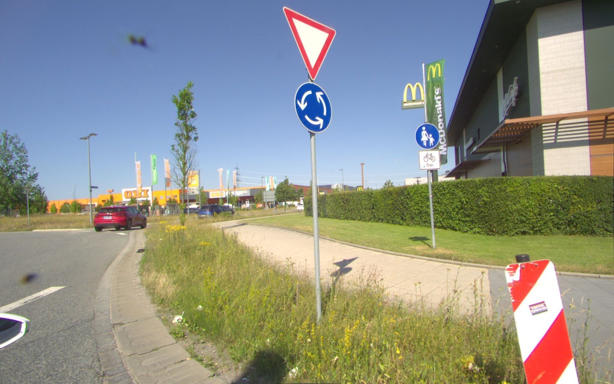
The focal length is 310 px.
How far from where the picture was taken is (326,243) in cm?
942

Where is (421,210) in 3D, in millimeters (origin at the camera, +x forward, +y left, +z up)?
(12221, -4420, -477)

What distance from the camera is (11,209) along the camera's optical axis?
37.8 meters

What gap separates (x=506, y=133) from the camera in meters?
15.2

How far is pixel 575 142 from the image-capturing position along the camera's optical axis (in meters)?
13.1

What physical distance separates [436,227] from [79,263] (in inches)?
435

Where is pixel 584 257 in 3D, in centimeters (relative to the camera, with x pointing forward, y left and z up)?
(615, -542, -112)

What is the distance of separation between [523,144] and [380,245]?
498 inches

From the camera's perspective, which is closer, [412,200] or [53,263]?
[53,263]

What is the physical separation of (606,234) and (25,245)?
60.6 ft

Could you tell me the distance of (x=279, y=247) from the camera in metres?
9.30

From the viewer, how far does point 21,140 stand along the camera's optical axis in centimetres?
3933

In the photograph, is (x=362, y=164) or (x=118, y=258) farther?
(x=362, y=164)

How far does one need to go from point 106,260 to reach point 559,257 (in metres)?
10.1

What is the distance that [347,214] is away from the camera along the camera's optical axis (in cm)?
1802

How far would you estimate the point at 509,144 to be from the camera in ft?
61.0

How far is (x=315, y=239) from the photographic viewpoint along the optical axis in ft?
34.4

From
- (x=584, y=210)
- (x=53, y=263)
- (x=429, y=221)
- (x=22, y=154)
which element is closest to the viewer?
(x=53, y=263)

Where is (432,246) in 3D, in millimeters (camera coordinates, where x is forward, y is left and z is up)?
(7962, -3163, -1188)

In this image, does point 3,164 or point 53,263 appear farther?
point 3,164

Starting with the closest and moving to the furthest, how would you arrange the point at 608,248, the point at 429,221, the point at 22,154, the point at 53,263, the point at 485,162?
the point at 608,248
the point at 53,263
the point at 429,221
the point at 485,162
the point at 22,154

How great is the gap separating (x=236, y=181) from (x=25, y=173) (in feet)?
134

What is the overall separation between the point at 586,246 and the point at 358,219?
1044 cm
